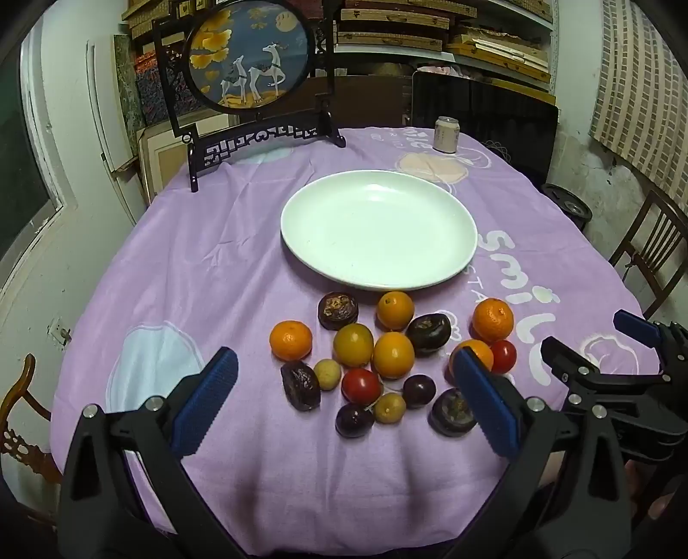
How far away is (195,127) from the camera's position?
1.517 feet

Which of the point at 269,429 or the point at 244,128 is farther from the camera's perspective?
the point at 244,128

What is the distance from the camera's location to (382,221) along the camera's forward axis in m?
0.367

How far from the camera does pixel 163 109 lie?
102.0cm

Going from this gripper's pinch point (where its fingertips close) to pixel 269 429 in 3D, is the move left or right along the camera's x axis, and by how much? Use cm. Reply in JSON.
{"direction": "left", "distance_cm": 6.0}

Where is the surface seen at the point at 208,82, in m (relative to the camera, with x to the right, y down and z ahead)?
(-0.290, -0.407, 0.399)

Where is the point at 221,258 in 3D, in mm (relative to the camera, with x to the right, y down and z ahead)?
(-164, -20, 327)

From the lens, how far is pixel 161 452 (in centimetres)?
4.4

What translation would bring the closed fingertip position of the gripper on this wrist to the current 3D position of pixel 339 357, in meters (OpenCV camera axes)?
(-0.004, 0.037, 0.085)

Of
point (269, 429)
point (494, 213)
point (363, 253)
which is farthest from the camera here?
point (494, 213)

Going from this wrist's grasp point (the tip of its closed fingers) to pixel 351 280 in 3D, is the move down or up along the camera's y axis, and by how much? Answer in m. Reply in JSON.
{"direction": "up", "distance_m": 0.028}

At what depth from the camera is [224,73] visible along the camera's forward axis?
404mm

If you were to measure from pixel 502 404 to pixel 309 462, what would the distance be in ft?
0.524

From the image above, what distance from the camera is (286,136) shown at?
60.8 centimetres

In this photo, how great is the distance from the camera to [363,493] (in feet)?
0.466

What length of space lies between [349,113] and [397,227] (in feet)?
3.502

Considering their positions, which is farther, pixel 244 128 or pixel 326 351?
pixel 244 128

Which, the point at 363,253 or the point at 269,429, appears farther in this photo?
the point at 363,253

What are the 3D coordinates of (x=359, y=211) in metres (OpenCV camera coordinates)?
(0.023, -0.091, 0.385)

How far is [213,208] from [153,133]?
1.206 metres

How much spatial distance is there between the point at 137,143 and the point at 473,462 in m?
1.754

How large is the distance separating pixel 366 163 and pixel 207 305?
0.433 metres

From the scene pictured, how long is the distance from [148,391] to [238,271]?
0.589 ft

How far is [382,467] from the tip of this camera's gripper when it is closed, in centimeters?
11.9

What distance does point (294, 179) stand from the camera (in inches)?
18.77

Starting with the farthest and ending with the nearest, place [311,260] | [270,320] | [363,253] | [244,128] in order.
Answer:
[244,128] → [363,253] → [311,260] → [270,320]

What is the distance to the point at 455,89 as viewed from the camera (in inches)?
39.41
